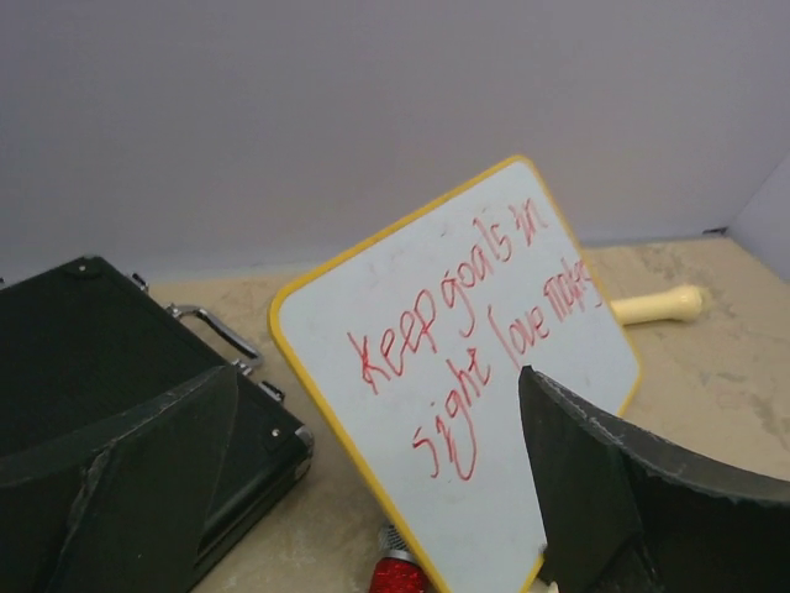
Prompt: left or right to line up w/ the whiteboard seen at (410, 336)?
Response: right

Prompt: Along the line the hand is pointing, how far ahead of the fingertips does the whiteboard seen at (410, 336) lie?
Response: about 13.3 centimetres

